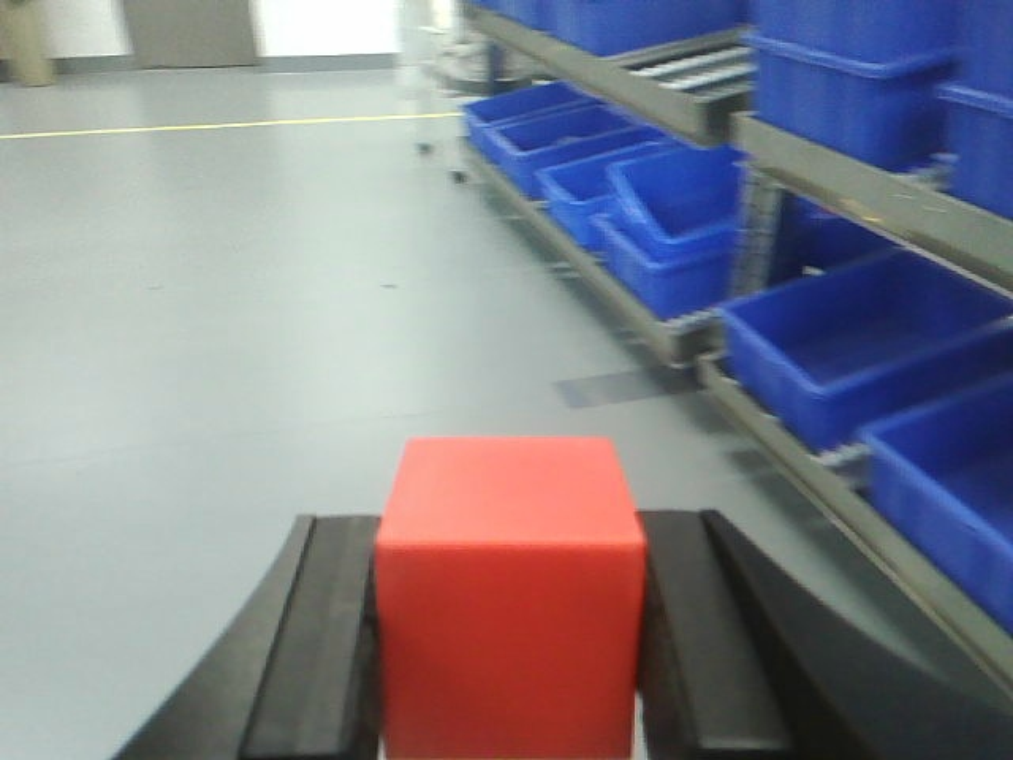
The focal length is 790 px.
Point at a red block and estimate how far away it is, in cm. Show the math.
Pixel: (512, 539)
Edges: (377, 599), (641, 599)
Size in pixels = 641 − 377 = 264 px
Actual size ≈ 3.3 cm
Depth = focal length × actual size / size in pixels = 790 × 3.3 / 264 = 9.9 cm
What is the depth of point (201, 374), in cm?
203.0
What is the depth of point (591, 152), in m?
2.444
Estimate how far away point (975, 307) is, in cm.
141.0
